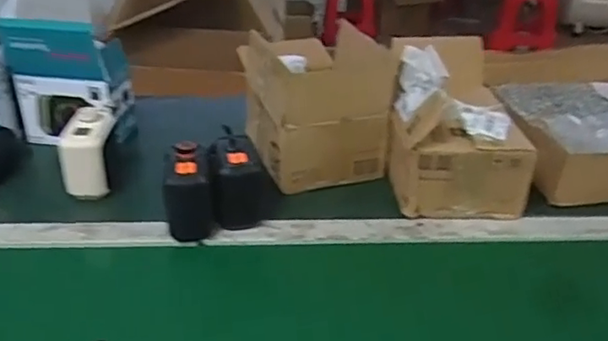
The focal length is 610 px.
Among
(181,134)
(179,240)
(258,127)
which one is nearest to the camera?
(179,240)

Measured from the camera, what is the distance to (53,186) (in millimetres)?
842

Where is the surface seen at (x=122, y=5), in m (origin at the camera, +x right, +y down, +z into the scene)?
(-0.671, -0.611, 2.251)

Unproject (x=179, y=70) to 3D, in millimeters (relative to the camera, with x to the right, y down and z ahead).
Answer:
(-440, -353, 2146)

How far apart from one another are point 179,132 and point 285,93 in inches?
14.30

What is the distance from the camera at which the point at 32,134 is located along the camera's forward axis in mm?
918

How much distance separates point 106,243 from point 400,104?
0.408m

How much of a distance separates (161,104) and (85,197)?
0.339 m

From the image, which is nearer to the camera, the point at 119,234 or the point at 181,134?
the point at 119,234

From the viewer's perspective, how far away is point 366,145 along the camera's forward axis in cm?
82.5

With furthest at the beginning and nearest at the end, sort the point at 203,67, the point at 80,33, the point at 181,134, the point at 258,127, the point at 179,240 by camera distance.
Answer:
the point at 203,67 → the point at 181,134 → the point at 258,127 → the point at 80,33 → the point at 179,240

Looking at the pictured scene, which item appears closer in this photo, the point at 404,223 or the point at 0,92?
the point at 404,223

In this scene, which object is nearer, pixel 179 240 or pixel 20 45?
pixel 179 240

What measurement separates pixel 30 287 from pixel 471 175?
2.700 ft

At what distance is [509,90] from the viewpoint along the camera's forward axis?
108.1 centimetres

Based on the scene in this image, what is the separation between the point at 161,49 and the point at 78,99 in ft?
4.269

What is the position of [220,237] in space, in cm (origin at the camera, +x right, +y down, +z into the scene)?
(-10.0, 8.1, 73.1)

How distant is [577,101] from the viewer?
1.060 meters

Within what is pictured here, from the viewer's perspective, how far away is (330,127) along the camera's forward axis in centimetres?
80.3

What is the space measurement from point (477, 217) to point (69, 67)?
58.6 cm

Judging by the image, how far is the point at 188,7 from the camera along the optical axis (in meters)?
2.040

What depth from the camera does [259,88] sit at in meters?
0.847

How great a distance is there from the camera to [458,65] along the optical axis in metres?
0.902
